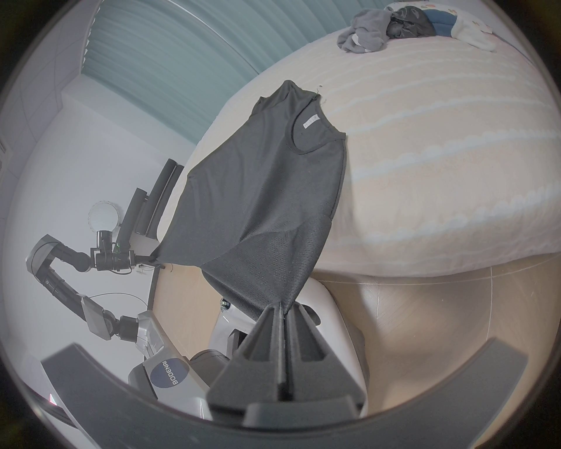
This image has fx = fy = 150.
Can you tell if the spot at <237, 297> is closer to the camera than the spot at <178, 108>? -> yes
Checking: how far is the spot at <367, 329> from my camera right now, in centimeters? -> 37.7 centimetres
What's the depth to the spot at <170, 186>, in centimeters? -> 188.3 centimetres
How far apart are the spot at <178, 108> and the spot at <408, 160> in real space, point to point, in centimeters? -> 259.5 centimetres
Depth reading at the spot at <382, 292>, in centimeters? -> 42.4 centimetres
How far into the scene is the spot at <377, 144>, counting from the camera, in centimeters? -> 14.7 centimetres
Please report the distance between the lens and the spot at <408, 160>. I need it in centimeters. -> 11.9 centimetres
